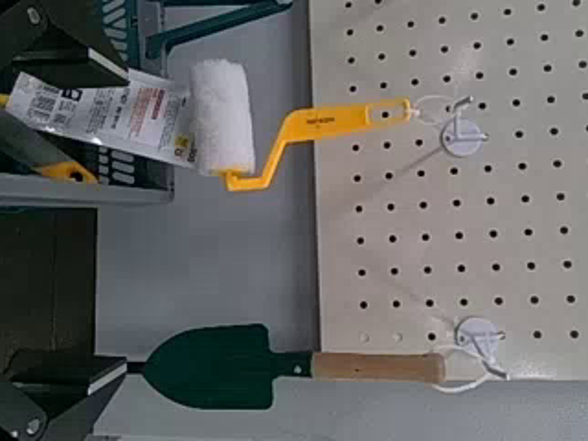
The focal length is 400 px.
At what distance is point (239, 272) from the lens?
0.414m

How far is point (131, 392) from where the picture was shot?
429 millimetres

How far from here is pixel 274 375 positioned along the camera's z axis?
0.283 meters

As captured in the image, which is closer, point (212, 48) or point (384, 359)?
point (384, 359)

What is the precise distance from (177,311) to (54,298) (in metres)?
0.146

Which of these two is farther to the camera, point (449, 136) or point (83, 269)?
point (83, 269)

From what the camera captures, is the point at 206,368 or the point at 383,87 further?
the point at 383,87

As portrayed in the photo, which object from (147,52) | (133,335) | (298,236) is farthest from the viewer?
(133,335)

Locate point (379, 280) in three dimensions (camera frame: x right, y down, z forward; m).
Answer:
(0.077, 0.054, 0.352)

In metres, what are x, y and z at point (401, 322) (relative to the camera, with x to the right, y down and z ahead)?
(0.095, 0.090, 0.344)

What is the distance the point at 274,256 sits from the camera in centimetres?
40.7

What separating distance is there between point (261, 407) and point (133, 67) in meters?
0.283

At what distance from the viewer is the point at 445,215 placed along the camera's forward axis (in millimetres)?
345

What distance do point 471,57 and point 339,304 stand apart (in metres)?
0.255

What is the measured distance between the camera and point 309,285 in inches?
15.57

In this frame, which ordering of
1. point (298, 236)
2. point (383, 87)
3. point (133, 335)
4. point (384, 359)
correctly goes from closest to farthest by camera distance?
point (384, 359)
point (383, 87)
point (298, 236)
point (133, 335)

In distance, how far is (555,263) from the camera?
321mm

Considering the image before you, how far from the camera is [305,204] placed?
0.405 metres

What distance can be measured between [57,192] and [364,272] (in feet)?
0.795

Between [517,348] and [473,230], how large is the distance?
4.12 inches

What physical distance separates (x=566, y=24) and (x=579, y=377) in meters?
0.305

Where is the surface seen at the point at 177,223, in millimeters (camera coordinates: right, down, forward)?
(-125, 3, 435)

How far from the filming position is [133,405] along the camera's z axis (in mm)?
427
